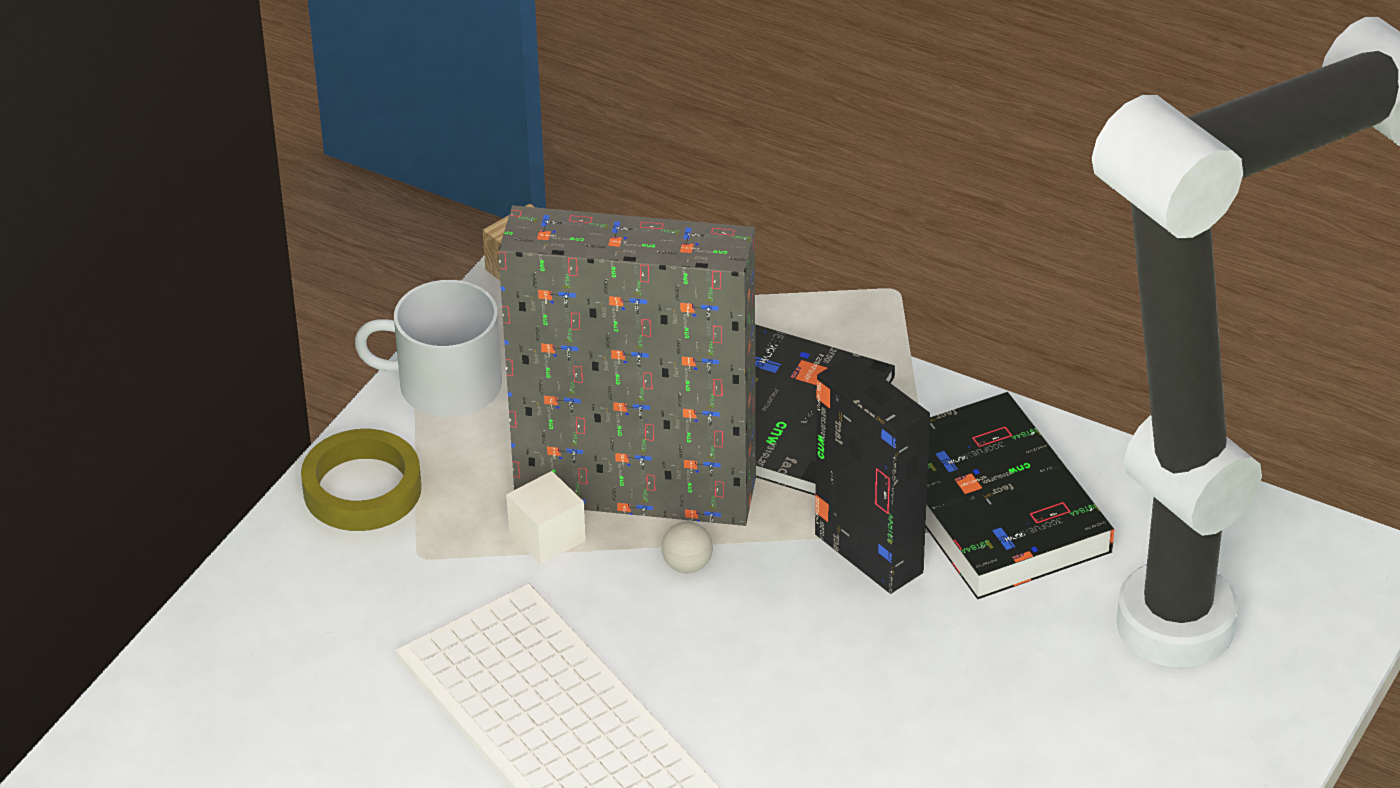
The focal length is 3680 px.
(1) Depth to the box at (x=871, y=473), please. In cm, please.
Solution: 297
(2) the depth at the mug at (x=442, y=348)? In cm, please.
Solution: 315
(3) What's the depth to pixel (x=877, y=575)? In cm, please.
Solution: 304
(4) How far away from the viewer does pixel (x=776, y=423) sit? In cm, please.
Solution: 317
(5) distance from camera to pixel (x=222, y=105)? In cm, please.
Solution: 342
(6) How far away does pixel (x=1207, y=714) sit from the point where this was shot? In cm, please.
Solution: 294
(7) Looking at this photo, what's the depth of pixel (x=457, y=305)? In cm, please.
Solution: 323
